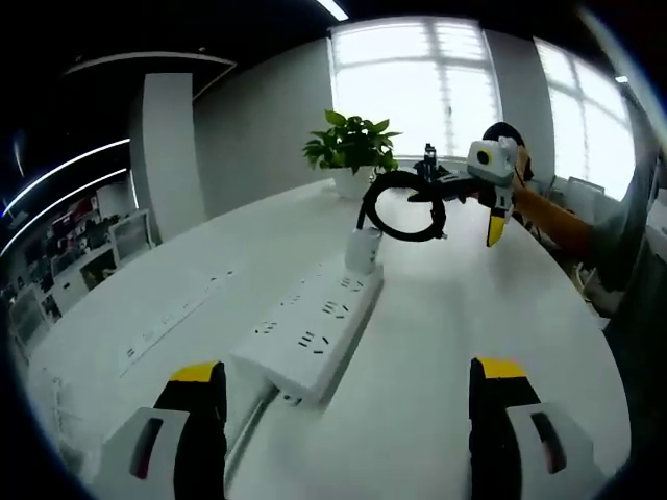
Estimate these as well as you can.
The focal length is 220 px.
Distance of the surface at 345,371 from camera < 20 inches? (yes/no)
yes
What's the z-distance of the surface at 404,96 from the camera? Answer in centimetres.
about 170.0 centimetres
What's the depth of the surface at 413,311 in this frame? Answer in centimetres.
about 23.3 centimetres
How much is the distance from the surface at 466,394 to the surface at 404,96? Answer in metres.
about 2.420 metres
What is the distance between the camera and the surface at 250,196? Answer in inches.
about 103.1 inches
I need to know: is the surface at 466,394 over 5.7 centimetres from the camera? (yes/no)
yes
